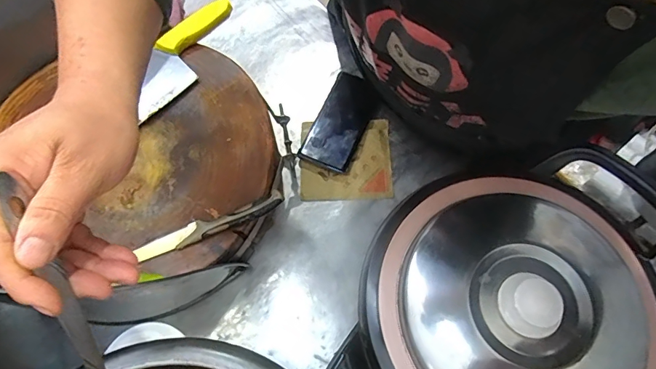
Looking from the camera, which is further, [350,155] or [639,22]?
[350,155]

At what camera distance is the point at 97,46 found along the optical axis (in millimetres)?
272

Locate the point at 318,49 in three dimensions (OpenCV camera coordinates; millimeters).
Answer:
(-15, -226, 713)

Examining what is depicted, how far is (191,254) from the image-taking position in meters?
0.478

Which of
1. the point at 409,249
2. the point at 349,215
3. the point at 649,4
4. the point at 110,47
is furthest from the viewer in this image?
the point at 349,215

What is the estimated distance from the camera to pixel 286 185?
0.605m

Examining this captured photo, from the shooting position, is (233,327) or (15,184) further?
(233,327)

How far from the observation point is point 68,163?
0.745 ft

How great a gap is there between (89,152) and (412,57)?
0.251 m

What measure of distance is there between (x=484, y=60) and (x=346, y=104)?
34.6 centimetres

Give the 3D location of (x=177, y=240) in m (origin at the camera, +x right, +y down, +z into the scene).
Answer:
(-0.169, 0.063, 0.480)

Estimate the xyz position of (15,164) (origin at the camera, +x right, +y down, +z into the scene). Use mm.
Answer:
(-158, -10, 216)

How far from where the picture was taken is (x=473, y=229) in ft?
1.450

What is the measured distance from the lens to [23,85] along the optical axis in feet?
1.852

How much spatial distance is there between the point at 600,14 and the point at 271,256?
1.447ft

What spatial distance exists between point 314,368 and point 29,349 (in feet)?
1.121

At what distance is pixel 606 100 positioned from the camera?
0.277 m

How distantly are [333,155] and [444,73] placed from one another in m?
0.281

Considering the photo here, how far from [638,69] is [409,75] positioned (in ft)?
0.562

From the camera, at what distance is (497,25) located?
27.1 cm

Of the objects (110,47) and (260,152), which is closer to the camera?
(110,47)

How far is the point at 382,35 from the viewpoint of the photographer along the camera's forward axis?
360 millimetres

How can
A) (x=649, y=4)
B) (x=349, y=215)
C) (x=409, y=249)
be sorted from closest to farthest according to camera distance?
(x=649, y=4), (x=409, y=249), (x=349, y=215)
